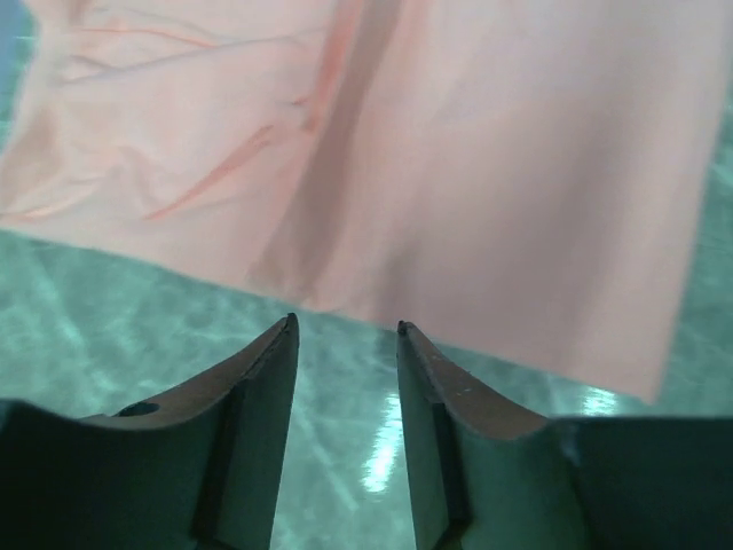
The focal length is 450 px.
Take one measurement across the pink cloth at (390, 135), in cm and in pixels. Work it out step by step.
Real span ≈ 43.5 cm
Edge pixels: (36, 59), (699, 201)
Apparent span = √((699 − 36)² + (201 − 59)²) = 678 px
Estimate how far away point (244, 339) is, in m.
0.276
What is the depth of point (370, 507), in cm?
25.4
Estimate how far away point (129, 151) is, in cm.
30.1
